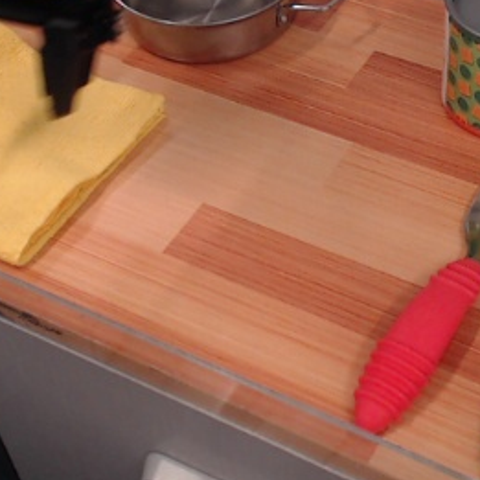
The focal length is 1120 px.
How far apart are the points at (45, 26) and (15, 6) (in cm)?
1.8
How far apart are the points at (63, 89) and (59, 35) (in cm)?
2.8
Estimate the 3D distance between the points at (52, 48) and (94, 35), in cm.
1.6
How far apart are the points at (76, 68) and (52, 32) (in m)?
0.018
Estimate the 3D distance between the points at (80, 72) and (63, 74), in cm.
0.6
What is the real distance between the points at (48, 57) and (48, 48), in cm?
0.5
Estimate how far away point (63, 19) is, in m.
0.408
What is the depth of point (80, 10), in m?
0.412
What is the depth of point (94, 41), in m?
0.443
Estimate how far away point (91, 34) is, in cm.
42.1
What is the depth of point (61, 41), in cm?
41.3
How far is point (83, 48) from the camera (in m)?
0.419
